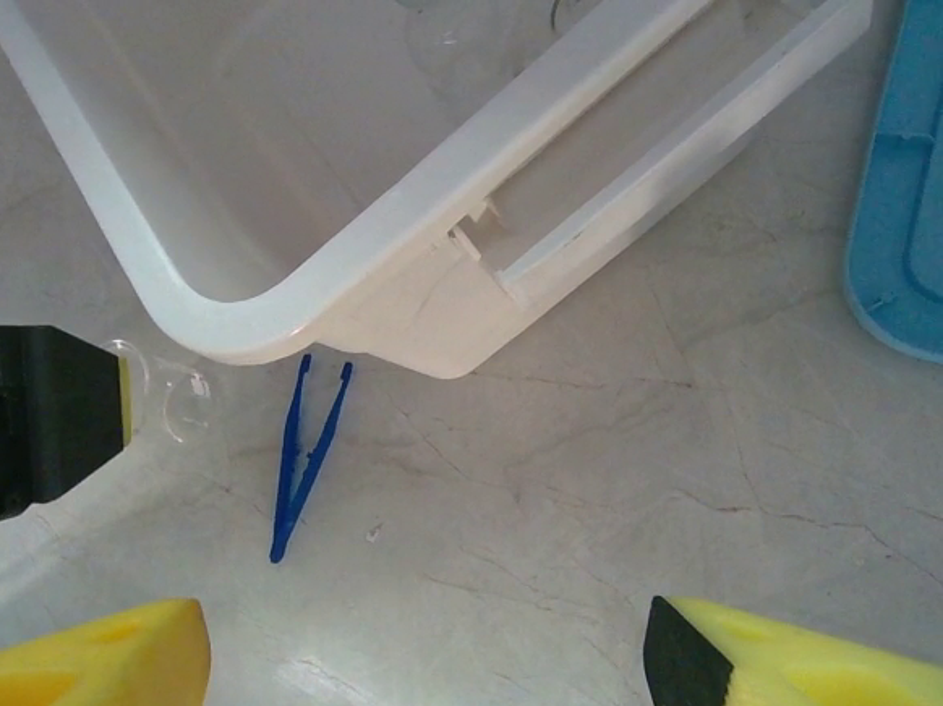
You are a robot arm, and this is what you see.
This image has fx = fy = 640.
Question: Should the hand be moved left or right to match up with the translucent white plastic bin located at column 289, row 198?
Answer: Left

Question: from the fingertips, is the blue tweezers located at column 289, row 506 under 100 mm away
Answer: No

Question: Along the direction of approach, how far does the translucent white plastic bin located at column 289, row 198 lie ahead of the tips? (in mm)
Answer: 299 mm

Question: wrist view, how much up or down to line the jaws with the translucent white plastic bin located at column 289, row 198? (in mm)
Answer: 12 mm up

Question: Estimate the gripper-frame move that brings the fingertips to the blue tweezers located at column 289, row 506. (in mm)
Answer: 68 mm left, 124 mm down, 198 mm forward

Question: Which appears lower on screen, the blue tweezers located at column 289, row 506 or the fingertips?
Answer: The fingertips

